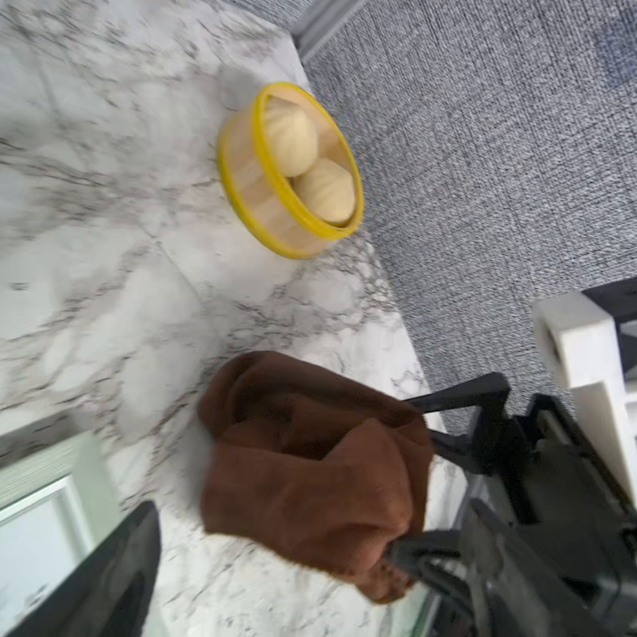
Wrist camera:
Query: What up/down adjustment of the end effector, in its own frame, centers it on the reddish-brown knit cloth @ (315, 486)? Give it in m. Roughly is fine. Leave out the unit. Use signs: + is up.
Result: -0.07
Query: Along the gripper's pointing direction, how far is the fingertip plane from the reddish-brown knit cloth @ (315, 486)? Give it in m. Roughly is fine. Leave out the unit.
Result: 0.06
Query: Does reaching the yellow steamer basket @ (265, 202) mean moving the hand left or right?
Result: left
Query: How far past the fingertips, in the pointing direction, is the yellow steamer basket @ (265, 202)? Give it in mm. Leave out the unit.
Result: 289
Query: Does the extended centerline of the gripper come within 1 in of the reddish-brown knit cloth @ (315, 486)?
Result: nope
